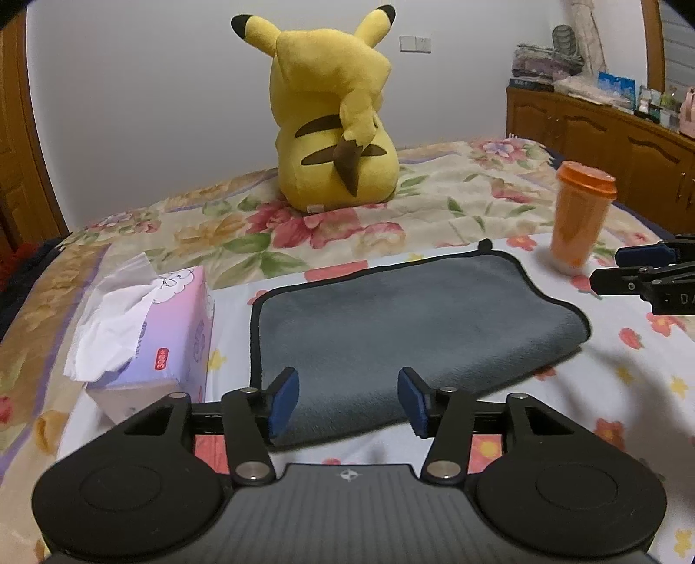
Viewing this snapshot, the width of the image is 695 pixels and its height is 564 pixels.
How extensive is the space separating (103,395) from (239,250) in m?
0.34

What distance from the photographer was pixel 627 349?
9.54 inches

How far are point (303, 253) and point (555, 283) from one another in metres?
0.35

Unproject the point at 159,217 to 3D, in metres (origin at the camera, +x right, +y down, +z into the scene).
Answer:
(-0.444, -0.192, 0.638)

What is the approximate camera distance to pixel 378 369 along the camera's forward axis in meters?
0.24

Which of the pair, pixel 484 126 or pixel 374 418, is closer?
pixel 374 418

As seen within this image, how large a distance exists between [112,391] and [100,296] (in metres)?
0.10

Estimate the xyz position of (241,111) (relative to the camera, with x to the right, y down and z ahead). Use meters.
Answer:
(-0.500, -0.863, 1.234)

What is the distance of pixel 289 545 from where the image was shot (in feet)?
0.13

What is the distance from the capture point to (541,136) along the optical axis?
133.4cm

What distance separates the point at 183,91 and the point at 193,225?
1.02m

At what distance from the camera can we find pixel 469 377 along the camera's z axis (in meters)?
0.23

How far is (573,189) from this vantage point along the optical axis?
11.43 inches

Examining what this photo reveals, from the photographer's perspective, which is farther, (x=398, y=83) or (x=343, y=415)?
(x=398, y=83)

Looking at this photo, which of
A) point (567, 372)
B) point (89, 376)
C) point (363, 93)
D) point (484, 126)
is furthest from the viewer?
point (484, 126)

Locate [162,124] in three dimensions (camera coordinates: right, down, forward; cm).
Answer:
(-87.2, -81.4, 114.3)

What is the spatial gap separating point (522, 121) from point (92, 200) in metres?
2.37

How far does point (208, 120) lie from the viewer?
1211 mm

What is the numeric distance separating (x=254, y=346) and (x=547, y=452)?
254mm

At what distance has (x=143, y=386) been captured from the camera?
0.626 ft

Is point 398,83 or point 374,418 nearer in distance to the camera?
point 374,418

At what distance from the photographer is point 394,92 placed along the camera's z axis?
4.463 ft

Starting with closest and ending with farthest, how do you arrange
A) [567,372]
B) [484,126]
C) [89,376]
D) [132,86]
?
[89,376]
[567,372]
[132,86]
[484,126]
